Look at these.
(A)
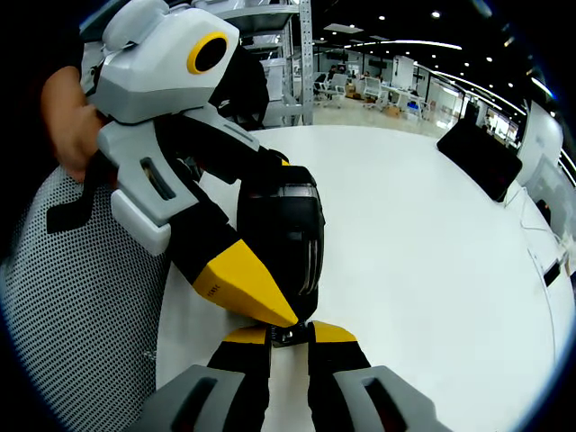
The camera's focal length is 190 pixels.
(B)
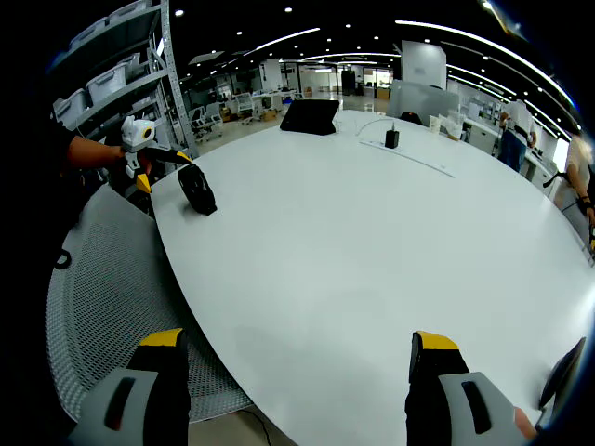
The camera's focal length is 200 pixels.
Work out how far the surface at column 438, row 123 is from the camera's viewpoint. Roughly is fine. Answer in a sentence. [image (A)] The camera's distance to the surface at column 438, row 123 comes out to 10 ft.
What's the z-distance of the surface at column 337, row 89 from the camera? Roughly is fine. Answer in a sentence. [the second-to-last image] Looking through the camera, the surface at column 337, row 89 is about 11 ft away.
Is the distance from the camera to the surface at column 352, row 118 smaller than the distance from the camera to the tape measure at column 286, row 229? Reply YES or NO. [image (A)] NO
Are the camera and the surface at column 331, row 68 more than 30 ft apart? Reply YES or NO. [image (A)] NO
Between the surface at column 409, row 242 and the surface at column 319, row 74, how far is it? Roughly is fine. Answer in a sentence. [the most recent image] The 3D distance between the surface at column 319, row 74 and the surface at column 409, row 242 comes to 19 ft.
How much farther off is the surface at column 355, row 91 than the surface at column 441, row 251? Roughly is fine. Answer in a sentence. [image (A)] Taking the surface at column 441, row 251 as the reference, the surface at column 355, row 91 is farther away by 11 ft.
